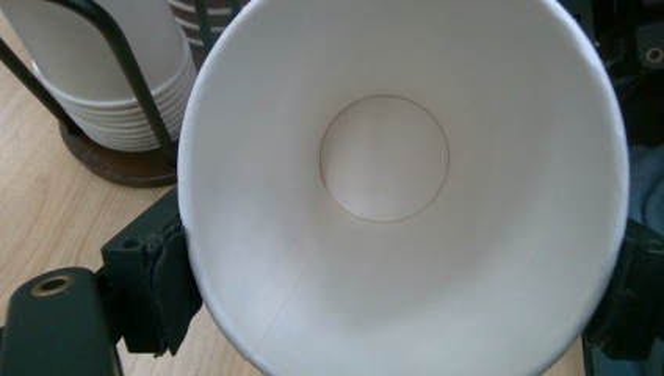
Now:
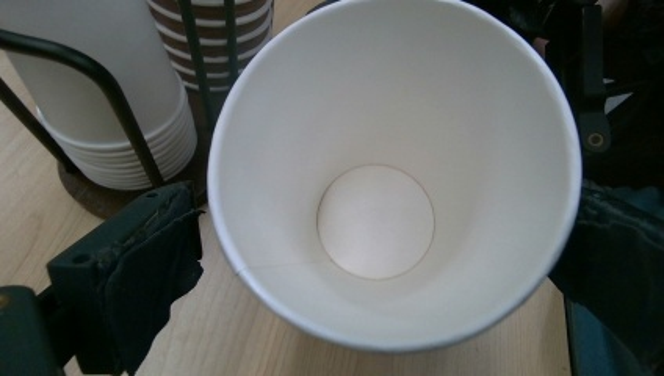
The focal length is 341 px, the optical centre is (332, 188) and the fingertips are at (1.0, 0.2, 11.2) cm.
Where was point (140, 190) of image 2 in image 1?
[147, 151]
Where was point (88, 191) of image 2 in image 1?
[93, 153]
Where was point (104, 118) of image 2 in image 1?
[107, 71]
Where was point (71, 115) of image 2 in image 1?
[71, 69]
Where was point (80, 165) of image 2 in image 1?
[83, 125]
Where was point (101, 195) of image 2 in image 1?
[106, 156]
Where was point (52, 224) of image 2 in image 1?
[59, 187]
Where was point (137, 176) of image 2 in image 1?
[143, 136]
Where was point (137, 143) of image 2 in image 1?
[144, 101]
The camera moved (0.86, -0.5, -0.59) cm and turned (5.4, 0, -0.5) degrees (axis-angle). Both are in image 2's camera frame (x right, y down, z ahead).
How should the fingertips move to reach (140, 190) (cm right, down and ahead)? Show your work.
Same point in image 1: (147, 151)
Lens distortion: small
Corrected for the turn = (147, 151) rotated by (-5.4, 0, 0.5) degrees = (148, 182)
Parallax in x = 148 − 140 = 8 px, too small to triangulate
Estimated depth ≈ 21.6 cm
Right of the camera = (x − centre x) × depth ÷ focal length = (140 − 332) × 21.6 ÷ 341 = -12.2 cm
Down from the camera = (y − centre y) × depth ÷ focal length = (190 − 188) × 21.6 ÷ 341 = 0.1 cm
From the fingertips = (right, down, depth) − fingertips = (-12.2, 0.1, 21.6) − (1.0, 0.2, 11.2) = (-13.2, -0.1, 10.4) cm
Would closing now pinch that exact spot? no
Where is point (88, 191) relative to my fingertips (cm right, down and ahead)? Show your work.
Same point in image 1: (93, 153)
Lens distortion: small
Corrected for the turn = (93, 153) rotated by (-5.4, 0, 0.5) degrees = (94, 183)
Parallax in y = 183 − 191 = -8 px, too small to triangulate
Estimated depth ≈ 21.0 cm
Right of the camera ≈ -15.2 cm
Down from the camera ≈ 0.2 cm
From the fingertips = (right, down, depth) − fingertips = (-15.2, 0.2, 21.0) − (1.0, 0.2, 11.2) = (-16.2, 0.0, 9.8) cm
Would closing now pinch that exact spot? no
